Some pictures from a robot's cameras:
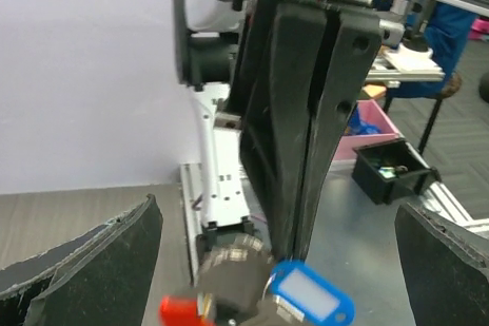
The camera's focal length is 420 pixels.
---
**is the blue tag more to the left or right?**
Right.

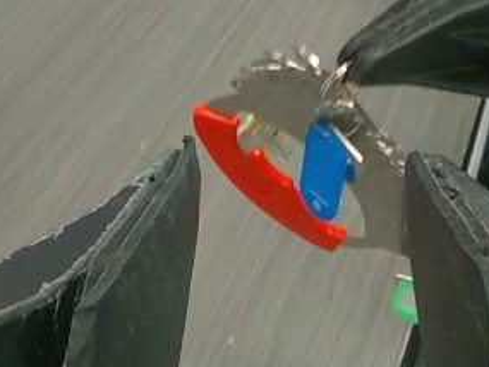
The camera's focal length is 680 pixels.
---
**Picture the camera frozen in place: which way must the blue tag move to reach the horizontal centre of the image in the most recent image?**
Left.

